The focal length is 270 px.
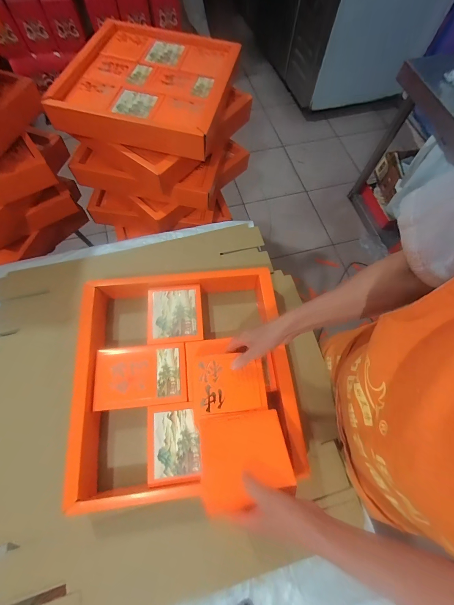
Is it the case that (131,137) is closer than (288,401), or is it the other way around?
(288,401)

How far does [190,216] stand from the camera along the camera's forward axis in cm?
87.5

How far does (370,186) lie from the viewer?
5.303ft

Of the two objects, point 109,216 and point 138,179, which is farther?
point 109,216

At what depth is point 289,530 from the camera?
1.057 feet

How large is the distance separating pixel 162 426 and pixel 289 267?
121.4 centimetres

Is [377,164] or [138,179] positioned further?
[377,164]

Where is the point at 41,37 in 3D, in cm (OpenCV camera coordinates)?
(-101.6, -145.4, 149.2)

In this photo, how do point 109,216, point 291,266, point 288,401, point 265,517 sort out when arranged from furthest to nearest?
point 291,266
point 109,216
point 288,401
point 265,517

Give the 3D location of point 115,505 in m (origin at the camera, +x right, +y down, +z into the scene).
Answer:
(-0.175, 0.318, 0.425)

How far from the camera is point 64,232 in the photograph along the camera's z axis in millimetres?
972

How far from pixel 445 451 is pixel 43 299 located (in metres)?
0.73

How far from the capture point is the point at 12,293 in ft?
2.08

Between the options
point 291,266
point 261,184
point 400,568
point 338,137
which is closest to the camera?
point 400,568

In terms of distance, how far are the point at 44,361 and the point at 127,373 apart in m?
0.22

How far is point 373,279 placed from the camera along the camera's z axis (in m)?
0.38

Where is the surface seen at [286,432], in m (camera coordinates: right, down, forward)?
(0.108, 0.235, 0.490)

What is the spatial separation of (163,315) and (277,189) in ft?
4.74

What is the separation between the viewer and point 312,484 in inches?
20.20

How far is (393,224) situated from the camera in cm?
150.9

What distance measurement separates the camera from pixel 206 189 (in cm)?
74.3

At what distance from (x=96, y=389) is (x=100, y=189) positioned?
0.60 metres

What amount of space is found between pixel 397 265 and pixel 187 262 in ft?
1.52
